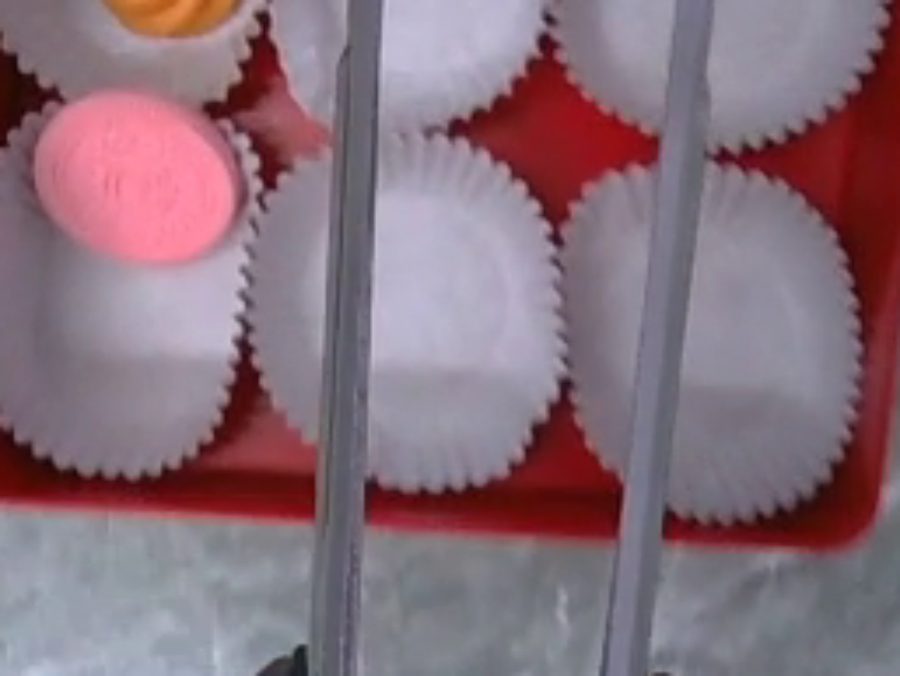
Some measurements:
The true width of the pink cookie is 4.5 centimetres.
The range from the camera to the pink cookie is 30.2 centimetres.
